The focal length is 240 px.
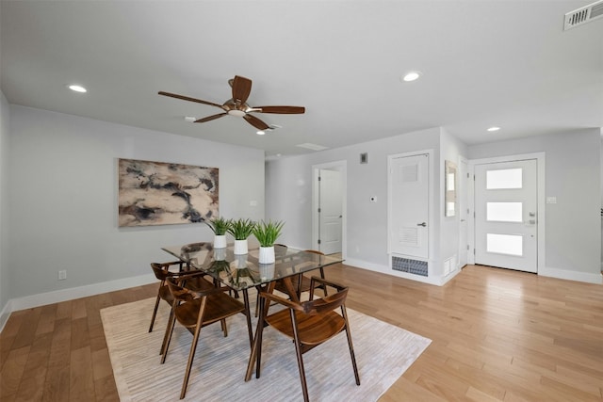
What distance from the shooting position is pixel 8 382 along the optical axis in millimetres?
1693

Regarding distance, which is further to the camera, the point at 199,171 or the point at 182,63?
the point at 199,171

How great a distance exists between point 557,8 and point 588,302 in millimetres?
3630

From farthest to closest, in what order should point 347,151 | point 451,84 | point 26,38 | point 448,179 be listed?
point 347,151 > point 448,179 > point 451,84 > point 26,38

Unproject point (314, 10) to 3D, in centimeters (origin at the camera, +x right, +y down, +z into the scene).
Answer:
(8, -112, 141)

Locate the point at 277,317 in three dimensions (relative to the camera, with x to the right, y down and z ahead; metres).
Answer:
(-0.17, 0.85, 1.74)

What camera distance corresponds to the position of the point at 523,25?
60.2 inches

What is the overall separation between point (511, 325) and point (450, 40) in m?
2.80

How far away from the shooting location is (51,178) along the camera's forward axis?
9.97ft

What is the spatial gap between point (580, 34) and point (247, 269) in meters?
2.87

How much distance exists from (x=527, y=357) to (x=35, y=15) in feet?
14.1

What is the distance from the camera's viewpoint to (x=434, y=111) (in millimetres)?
2988

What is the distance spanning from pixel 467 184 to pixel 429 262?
2.09 metres

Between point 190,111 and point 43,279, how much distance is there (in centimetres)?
280

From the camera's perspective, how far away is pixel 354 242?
4.76 m

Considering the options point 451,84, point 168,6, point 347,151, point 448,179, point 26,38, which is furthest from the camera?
point 347,151

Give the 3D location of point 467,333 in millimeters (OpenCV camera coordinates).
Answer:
(1621, 1295, 2332)

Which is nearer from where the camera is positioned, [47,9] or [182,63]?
[47,9]

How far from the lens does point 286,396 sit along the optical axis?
1.59 metres

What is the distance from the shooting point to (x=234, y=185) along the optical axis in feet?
15.7

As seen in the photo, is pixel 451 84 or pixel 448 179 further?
pixel 448 179

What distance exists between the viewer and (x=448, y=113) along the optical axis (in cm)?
305

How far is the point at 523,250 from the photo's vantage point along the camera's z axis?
429cm
